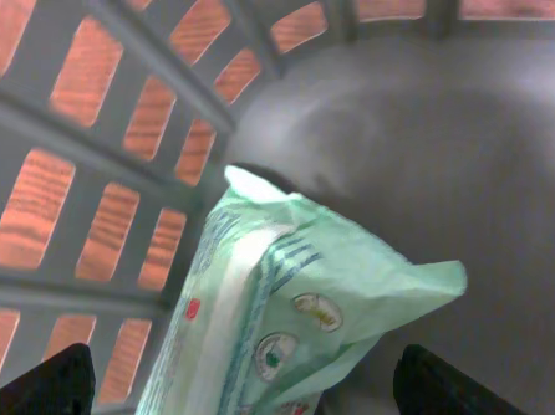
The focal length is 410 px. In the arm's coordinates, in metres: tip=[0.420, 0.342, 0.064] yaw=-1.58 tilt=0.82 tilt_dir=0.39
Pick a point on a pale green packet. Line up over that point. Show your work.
Pale green packet: pixel (303, 287)
Going straight down, the gripper lands at: (239, 367)
Gap right in the image ≈ 0.017 m
Gap up in the image ≈ 0.017 m
Image right, in the arm's axes = (cos(yaw), sin(yaw)) = (cos(-1.58), sin(-1.58)) = (-0.009, -1.000)
Image up, in the arm's axes = (-sin(yaw), cos(yaw)) = (1.000, -0.009)
Move = gap right * image right + gap up * image up = 0.017 * (-0.009, -1.000) + 0.017 * (1.000, -0.009) = (0.017, -0.017) m
Target = tip + move = (0.420, 0.342) + (0.017, -0.017) = (0.437, 0.325) m
Length of the move = sqrt(0.017^2 + (-0.017)^2) = 0.024 m
Lined up to begin with (within 0.02 m)? 0.024 >= 0.02, so no
